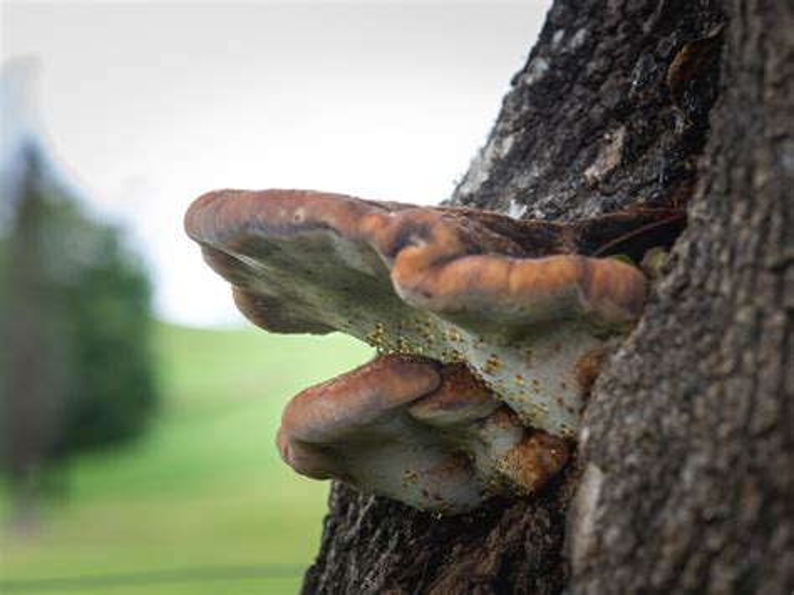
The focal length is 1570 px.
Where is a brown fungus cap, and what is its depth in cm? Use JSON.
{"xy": [431, 284], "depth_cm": 61.0}
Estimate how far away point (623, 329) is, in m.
0.641
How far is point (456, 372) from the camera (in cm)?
70.2
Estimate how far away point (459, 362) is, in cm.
70.8
